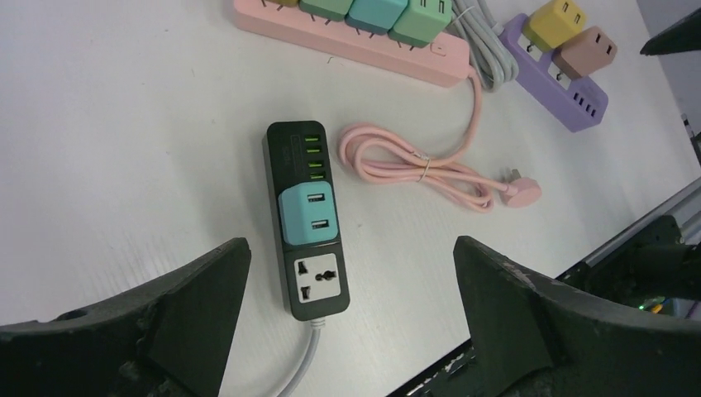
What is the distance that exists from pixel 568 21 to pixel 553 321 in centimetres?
38.6

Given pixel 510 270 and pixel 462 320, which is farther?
pixel 462 320

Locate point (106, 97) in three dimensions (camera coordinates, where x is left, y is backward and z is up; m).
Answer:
(0.191, -0.270, 0.078)

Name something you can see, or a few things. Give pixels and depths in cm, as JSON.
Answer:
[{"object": "desk", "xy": [124, 124], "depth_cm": 27.2}, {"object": "black socket strip", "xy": [318, 284], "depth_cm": 28.0}, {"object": "teal plug", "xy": [309, 213], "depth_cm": 24.6}]

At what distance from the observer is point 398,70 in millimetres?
357

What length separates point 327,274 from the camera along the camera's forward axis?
288 millimetres

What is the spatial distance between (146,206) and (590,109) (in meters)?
0.471

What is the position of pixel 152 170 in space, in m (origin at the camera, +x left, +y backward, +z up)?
(0.158, -0.276, 0.022)

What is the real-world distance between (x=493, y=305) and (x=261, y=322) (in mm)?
228

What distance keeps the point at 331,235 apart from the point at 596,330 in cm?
19.4

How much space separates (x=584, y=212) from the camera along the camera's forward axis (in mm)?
435

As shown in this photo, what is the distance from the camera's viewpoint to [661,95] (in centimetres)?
52.0

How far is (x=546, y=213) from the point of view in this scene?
1.353 feet

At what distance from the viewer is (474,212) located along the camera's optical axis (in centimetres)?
37.8

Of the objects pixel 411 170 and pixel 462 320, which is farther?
pixel 462 320

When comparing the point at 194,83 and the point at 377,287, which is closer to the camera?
the point at 194,83

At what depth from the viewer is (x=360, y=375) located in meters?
0.315

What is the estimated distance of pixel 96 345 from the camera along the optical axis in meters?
0.061
